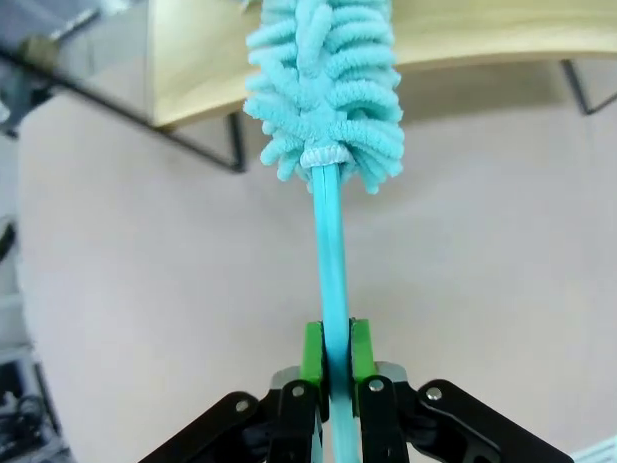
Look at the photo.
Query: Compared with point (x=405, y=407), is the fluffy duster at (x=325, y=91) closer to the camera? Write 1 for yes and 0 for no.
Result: 0
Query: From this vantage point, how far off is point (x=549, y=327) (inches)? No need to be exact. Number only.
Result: 12
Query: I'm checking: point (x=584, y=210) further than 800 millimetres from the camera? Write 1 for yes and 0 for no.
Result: 0
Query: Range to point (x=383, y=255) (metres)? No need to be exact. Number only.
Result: 0.35
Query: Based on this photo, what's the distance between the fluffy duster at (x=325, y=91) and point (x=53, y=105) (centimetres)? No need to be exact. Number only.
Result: 53
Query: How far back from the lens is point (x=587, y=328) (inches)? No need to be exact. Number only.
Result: 12
